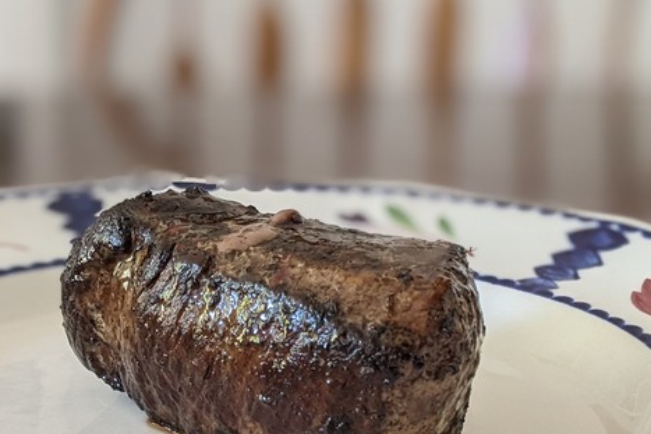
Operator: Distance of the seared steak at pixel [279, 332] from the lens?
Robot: Close to 37.6 centimetres.
